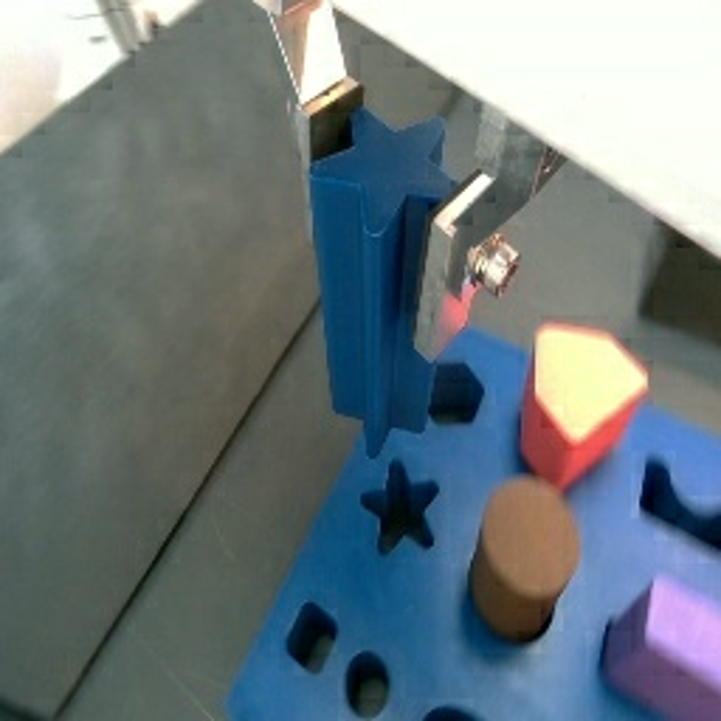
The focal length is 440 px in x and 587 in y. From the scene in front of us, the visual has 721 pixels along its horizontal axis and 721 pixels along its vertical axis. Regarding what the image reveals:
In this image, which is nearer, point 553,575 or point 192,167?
point 553,575

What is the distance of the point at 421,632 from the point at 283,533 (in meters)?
0.12

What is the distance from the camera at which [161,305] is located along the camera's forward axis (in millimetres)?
324

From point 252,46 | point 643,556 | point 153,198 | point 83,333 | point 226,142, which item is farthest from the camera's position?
point 252,46

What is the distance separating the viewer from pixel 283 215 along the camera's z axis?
392 mm

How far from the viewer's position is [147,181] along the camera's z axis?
32.7cm

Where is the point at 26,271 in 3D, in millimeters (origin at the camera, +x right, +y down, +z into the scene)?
(-207, -44, 278)

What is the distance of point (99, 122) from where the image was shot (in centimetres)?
31.3

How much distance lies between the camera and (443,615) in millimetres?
225

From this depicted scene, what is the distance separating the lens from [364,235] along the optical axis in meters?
0.12

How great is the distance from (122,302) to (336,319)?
220 mm

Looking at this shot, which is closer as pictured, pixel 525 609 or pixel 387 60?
pixel 525 609

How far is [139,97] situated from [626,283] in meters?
0.42

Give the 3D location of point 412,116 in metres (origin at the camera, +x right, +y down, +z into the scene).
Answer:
(0.070, -0.213, 0.504)

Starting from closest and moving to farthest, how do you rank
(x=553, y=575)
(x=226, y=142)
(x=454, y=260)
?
(x=454, y=260)
(x=553, y=575)
(x=226, y=142)

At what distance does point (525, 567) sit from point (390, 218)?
0.422ft

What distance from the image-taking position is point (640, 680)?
0.18 metres

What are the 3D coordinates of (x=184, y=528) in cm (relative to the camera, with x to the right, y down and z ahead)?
(-12.2, 9.0, 31.9)

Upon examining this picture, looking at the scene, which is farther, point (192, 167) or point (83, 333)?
point (192, 167)

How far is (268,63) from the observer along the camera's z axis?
40.0 centimetres

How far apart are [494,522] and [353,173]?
13.1 cm

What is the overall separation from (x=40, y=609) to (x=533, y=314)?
0.39 m

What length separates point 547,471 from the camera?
0.775 ft
